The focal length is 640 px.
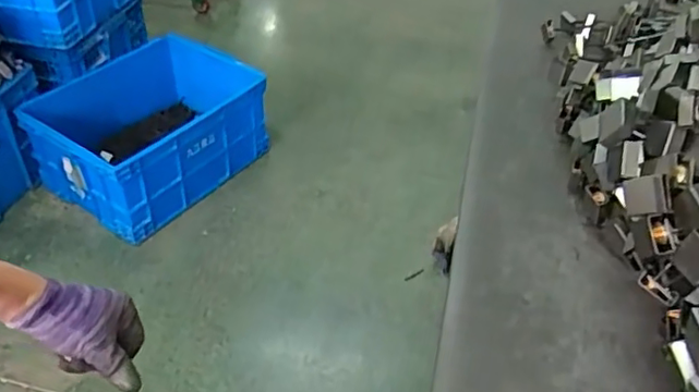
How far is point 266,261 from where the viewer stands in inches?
62.85

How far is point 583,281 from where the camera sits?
0.611m

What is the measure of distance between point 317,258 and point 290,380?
1.111 ft

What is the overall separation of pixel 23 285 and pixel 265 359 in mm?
917

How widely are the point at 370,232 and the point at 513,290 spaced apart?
1090 millimetres

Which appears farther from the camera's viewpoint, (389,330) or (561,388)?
(389,330)

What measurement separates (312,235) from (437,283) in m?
0.349

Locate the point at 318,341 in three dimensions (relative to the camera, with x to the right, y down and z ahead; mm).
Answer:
(-68, 323, 1441)

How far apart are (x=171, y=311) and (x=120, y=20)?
2.924ft

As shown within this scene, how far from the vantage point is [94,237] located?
162.9 centimetres

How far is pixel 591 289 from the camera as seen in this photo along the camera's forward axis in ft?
1.980

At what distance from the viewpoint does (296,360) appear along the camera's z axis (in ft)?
4.588

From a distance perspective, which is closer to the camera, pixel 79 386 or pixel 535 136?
pixel 535 136

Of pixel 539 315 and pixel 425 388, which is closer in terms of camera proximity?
pixel 539 315

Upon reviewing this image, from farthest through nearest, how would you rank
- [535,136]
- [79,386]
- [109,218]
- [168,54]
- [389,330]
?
[168,54] > [109,218] > [389,330] > [79,386] > [535,136]

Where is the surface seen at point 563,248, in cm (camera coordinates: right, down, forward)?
(21.2, 5.2, 63.8)

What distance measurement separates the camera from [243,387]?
1.353 m

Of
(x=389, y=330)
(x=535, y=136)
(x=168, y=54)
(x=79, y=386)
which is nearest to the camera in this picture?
(x=535, y=136)

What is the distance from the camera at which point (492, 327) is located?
56.5 centimetres

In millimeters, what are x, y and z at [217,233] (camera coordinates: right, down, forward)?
(-338, 96, 1653)

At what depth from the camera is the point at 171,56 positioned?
1903mm

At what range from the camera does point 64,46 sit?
1683 mm

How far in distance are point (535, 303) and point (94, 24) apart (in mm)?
1523
